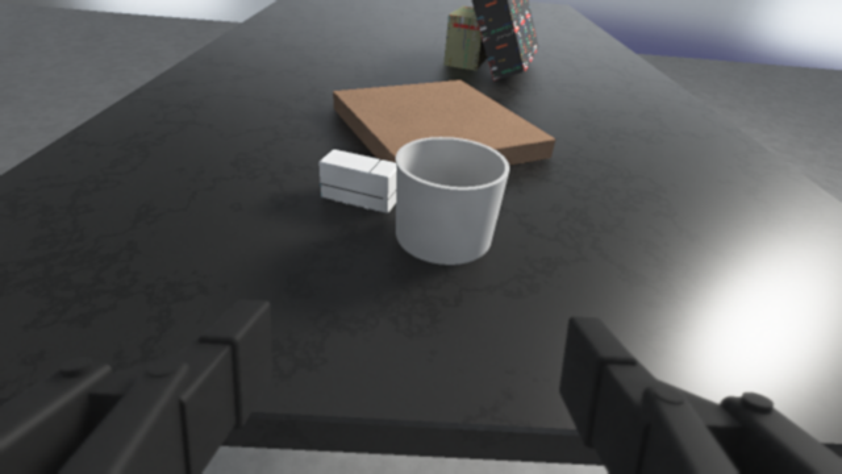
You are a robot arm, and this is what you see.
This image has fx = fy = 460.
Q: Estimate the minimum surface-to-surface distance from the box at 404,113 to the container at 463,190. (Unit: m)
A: 0.041m
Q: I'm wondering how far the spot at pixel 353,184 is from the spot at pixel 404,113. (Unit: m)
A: 0.152m
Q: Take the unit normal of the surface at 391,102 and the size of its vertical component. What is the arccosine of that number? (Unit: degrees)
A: 0°
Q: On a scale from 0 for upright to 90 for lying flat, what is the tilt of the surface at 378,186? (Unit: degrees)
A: 0°
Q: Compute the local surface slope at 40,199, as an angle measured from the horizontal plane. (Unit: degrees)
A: 0°
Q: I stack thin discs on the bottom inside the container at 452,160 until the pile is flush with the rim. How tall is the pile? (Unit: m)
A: 0.053m
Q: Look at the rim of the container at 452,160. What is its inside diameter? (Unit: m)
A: 0.071m
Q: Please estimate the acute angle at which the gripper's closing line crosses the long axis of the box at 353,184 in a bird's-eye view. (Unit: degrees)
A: 17°
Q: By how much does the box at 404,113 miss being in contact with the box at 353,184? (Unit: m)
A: 0.022m
